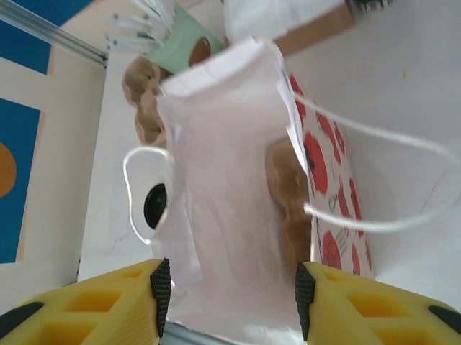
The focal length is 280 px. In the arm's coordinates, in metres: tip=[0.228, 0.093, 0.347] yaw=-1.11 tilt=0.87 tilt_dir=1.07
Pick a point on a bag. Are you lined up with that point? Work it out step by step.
Bag: at (225, 111)
Going straight down, the gripper lands at: (322, 255)
Offset right in the picture ≈ -0.115 m
Offset up in the picture ≈ 0.146 m
Picture right, in the arm's axes = (cos(yaw), sin(yaw)) = (cos(-1.11), sin(-1.11)) = (0.445, -0.896)
Picture up, in the arm's axes = (-sin(yaw), cos(yaw)) = (0.896, 0.445)
Move = offset right × picture right + offset up × picture up = -0.115 × (0.445, -0.896) + 0.146 × (0.896, 0.445) = (0.080, 0.168) m
Target = tip + move = (0.228, 0.093) + (0.080, 0.168) = (0.308, 0.261) m
Length of the move = √(0.080² + 0.168²) = 0.186 m
Lined up (within 0.02 m)? 0.186 ≥ 0.02, so no
